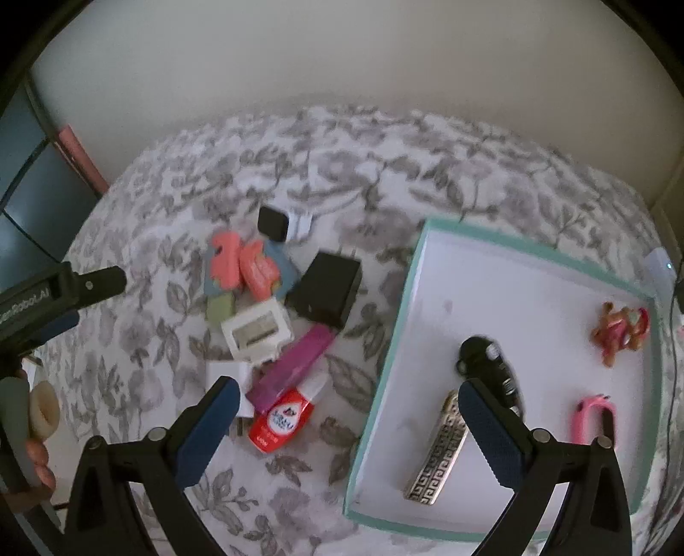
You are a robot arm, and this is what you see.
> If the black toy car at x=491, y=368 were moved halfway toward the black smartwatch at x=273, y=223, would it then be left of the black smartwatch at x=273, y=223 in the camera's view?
no
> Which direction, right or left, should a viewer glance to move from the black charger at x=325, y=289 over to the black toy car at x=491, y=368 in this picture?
right
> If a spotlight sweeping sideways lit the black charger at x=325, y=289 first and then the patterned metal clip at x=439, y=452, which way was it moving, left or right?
right
